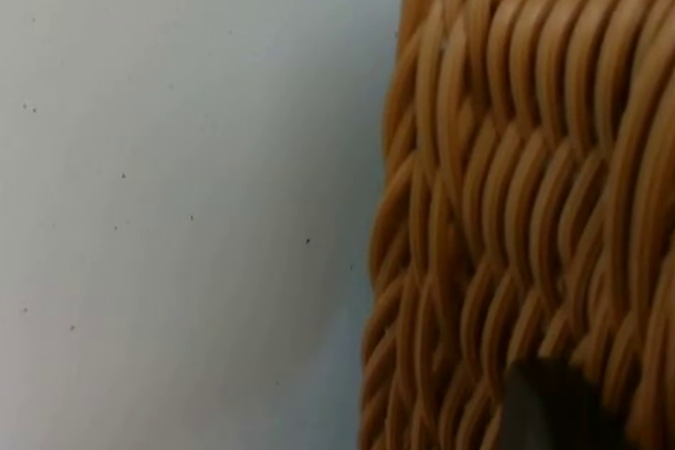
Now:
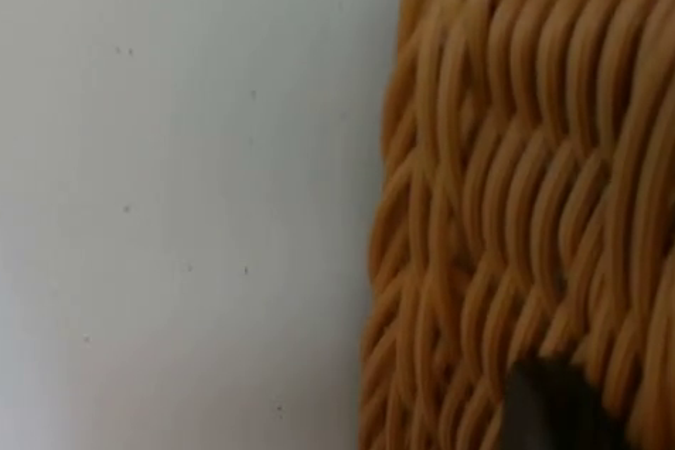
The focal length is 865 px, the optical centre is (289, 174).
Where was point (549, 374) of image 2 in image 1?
on the gripper
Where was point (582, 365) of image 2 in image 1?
on the gripper
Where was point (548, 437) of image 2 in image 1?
on the gripper
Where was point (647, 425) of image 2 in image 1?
on the gripper
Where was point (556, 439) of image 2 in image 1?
on the gripper
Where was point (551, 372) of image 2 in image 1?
on the gripper
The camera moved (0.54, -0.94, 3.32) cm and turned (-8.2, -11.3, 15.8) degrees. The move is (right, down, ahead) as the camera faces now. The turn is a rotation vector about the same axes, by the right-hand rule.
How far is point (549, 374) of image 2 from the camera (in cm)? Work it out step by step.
Same point in image 1: it moves with the camera, so can't triangulate
Estimated depth ≈ 11.0 cm
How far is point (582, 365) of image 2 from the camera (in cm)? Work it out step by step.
Same point in image 1: it moves with the camera, so can't triangulate
Estimated depth ≈ 11.2 cm
